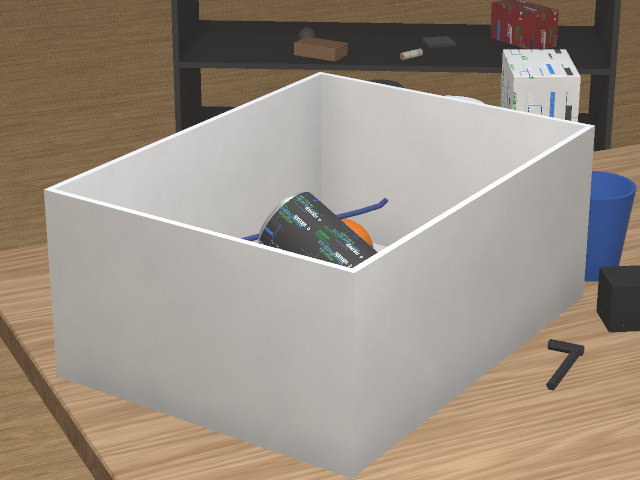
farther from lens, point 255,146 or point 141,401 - point 255,146
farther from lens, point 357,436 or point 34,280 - point 34,280
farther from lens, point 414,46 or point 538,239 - point 414,46
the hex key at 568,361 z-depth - 4.6 feet
